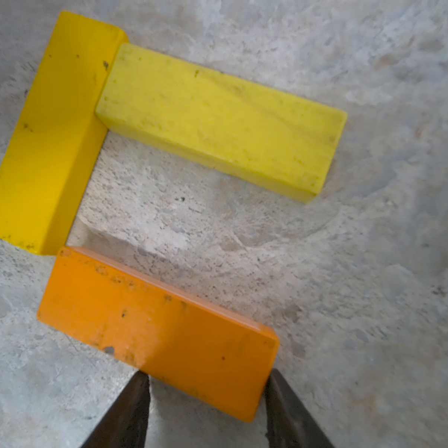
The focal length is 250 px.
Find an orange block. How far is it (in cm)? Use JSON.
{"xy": [158, 329], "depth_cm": 8.5}
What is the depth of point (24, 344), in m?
0.114
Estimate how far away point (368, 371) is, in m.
0.097
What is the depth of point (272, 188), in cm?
10.1
